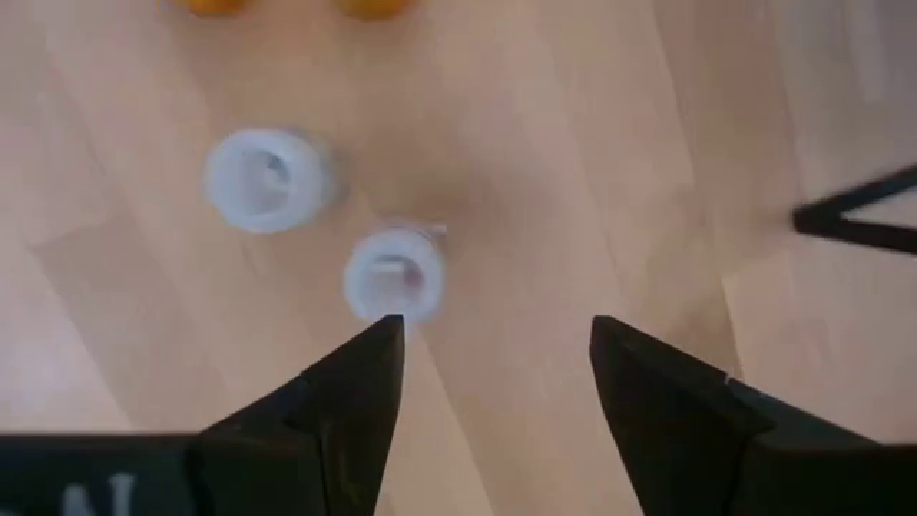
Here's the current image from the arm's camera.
gripper opening for the white cap at pixel [272, 184]: 3.4 cm
